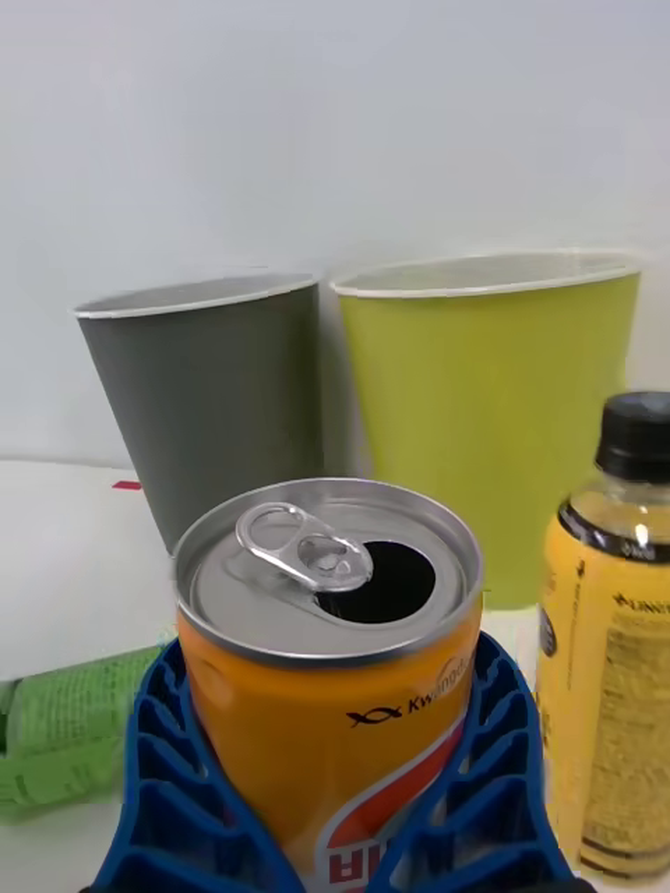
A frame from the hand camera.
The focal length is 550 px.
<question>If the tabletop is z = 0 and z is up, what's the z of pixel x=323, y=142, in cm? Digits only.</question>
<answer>32.9</answer>
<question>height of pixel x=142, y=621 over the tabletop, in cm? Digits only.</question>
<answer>0.0</answer>
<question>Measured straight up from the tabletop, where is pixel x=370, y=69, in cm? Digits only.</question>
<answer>37.4</answer>
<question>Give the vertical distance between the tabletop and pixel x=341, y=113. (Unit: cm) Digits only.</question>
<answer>34.8</answer>
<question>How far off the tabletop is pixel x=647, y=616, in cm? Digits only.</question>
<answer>14.8</answer>
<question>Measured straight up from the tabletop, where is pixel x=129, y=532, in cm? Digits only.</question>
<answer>0.0</answer>
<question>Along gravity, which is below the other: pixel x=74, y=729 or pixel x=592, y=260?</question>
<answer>pixel x=74, y=729</answer>
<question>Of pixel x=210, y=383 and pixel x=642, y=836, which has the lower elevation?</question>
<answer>pixel x=642, y=836</answer>
